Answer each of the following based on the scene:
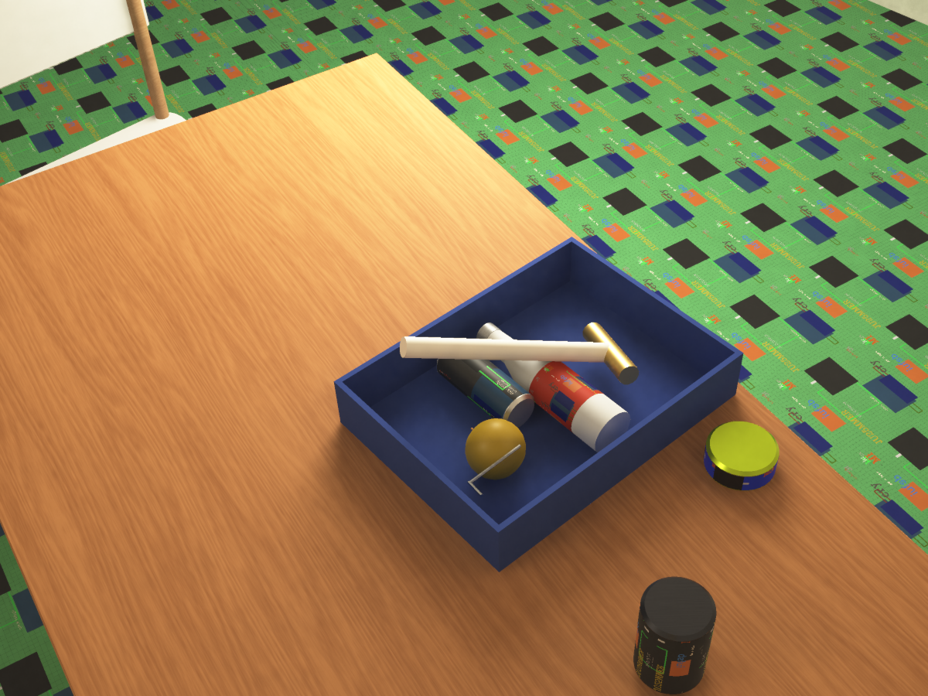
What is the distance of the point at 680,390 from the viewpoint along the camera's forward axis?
151.0 cm

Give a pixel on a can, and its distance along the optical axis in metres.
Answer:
(741,455), 1.392 metres

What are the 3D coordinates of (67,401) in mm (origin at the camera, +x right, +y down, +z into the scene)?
(-512, 69, 1539)

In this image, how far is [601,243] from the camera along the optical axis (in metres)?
2.811

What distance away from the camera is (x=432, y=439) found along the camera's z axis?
1.468m

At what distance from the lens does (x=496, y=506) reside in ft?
4.567

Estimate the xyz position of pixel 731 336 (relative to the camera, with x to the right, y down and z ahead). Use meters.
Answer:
(0.578, -0.024, 2.579)

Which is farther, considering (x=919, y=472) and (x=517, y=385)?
(x=919, y=472)

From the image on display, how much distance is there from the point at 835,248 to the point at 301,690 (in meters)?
1.938

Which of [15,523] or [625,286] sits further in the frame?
[625,286]

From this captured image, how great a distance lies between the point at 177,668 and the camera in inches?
49.66

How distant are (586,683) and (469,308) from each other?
515 mm

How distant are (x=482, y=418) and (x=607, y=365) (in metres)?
0.169

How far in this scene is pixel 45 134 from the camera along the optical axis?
3211mm

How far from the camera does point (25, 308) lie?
1.667m

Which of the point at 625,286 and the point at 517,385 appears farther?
the point at 625,286

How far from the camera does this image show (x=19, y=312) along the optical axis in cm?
166.2

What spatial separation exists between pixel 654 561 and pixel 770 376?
4.097 ft
